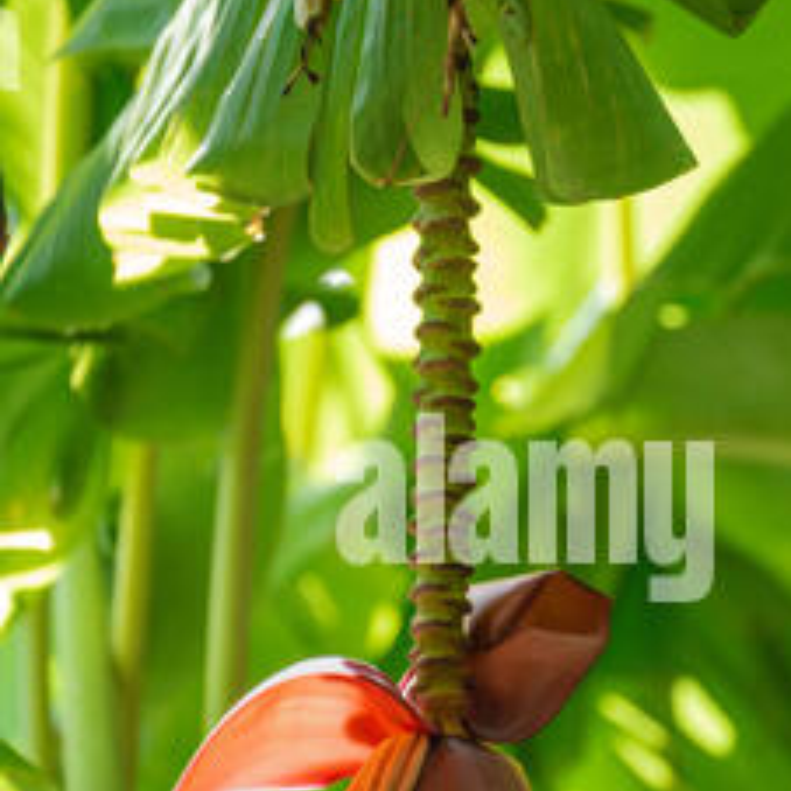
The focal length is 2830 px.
Question: Report the depth value at the flower stalk at pixel (442,432).
Answer: About 133 cm.

